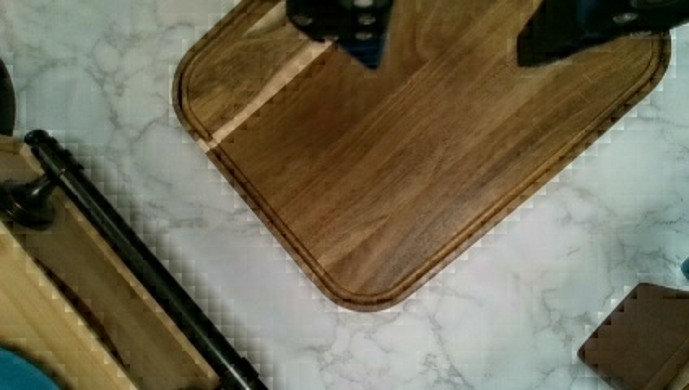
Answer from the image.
The camera sees the surface at 434,99 at a depth of 455 millimeters.
The tray seen at 407,163 lies at roughly 454 millimeters from the camera.
In the depth comparison of the surface at 88,143 and the surface at 64,251, the closer one is the surface at 64,251.
The surface at 543,174 sits 447 millimeters from the camera.
